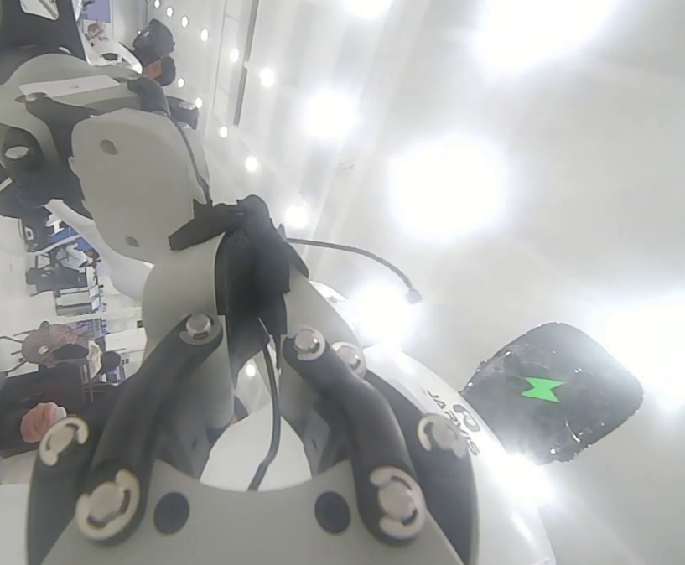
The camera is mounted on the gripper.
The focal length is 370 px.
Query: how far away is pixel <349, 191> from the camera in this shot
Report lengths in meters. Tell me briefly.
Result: 4.79 m or so.
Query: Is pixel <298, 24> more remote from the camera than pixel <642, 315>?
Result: yes
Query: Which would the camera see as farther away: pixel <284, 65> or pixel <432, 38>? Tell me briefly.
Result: pixel <284, 65>
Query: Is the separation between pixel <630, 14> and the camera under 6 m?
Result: yes
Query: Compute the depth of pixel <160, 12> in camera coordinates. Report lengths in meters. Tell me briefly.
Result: Estimated at 5.66 m.
